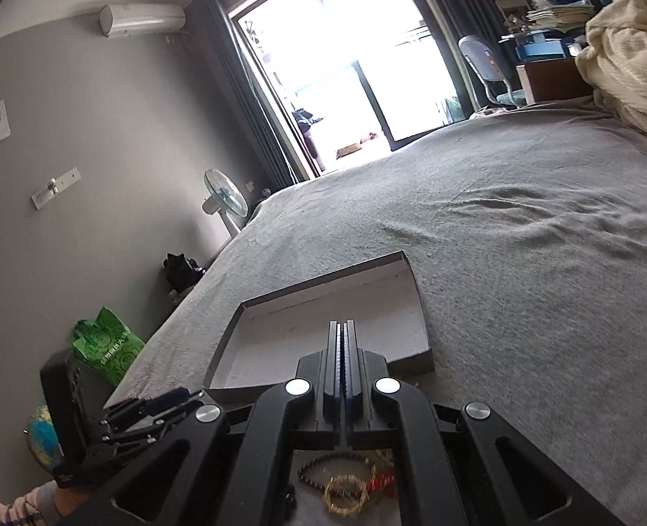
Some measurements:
Question: Point <333, 495> and point <260, 267>: which of them is farther from the lens?
[1] point <333, 495>
[2] point <260, 267>
Answer: 2

Question: Point <352, 106> and point <464, 103>: which of them is farther from the lens?
[1] point <352, 106>
[2] point <464, 103>
Answer: 1

Question: Point <186, 131> and point <156, 347>: which of them is farther from the lens?
[1] point <156, 347>
[2] point <186, 131>
Answer: 2

